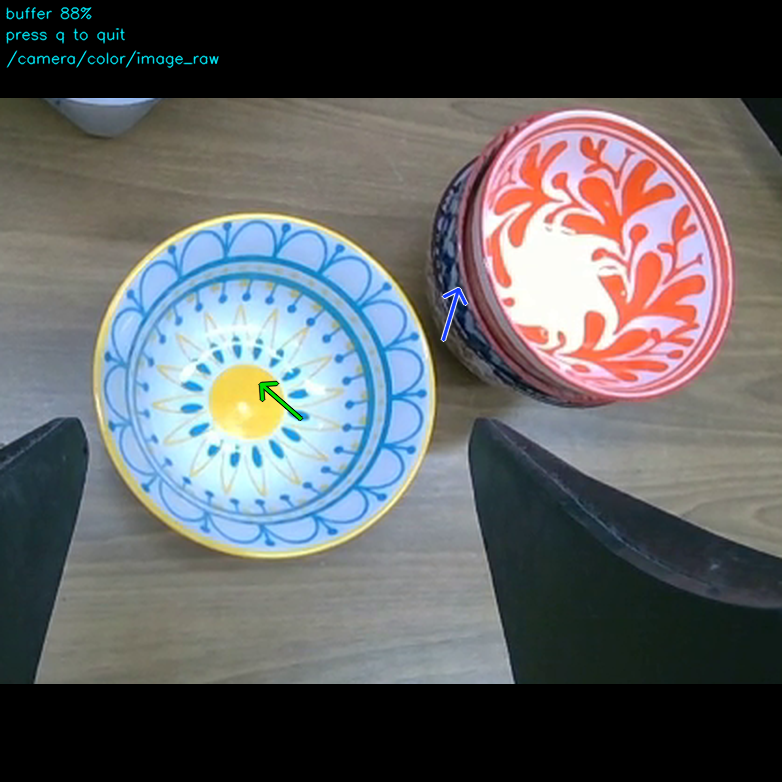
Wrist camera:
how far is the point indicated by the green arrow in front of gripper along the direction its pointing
About 9.7cm.
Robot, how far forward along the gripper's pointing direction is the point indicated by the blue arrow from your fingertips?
About 11.1cm.
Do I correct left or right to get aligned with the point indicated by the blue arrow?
Right.
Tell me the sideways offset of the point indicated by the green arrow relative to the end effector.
1.2cm to the left.
